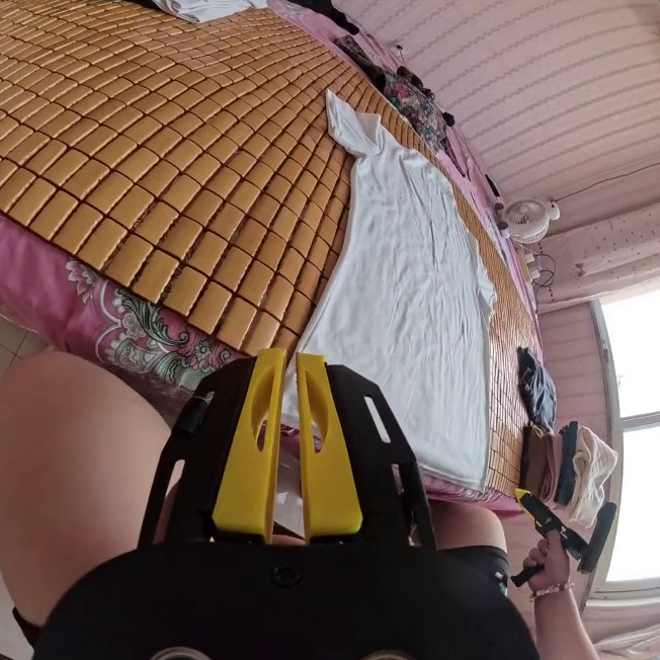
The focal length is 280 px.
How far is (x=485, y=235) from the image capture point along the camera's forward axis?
85.7cm

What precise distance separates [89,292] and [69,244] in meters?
0.036

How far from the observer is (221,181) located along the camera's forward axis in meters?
0.223

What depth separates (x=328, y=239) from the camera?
0.297 meters

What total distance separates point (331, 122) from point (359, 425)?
0.446 metres

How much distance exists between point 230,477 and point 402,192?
0.511 m

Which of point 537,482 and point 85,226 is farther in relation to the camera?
point 537,482

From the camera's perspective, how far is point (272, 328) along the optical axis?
22.2cm

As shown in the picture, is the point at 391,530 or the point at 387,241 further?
the point at 387,241

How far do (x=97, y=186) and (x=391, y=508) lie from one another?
25.3cm

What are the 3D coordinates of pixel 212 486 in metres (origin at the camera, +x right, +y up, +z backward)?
(-0.029, -0.040, -0.061)

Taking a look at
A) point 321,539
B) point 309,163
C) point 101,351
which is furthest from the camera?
point 309,163

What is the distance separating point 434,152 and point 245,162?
0.737 meters

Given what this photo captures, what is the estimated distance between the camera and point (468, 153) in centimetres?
122.0

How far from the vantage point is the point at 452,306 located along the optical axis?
48.2 cm

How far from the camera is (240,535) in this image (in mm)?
54

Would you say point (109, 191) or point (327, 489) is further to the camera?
point (109, 191)

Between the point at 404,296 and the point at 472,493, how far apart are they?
0.426 metres

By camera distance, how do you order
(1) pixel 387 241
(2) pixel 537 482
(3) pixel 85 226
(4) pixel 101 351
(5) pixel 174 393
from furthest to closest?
(2) pixel 537 482, (1) pixel 387 241, (5) pixel 174 393, (4) pixel 101 351, (3) pixel 85 226

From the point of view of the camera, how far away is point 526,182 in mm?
1587

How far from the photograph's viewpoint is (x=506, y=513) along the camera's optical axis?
2.629ft

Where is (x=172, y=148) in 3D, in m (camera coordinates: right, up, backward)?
(-0.132, 0.163, -0.196)

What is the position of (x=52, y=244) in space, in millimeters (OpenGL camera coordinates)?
(-181, 62, -125)
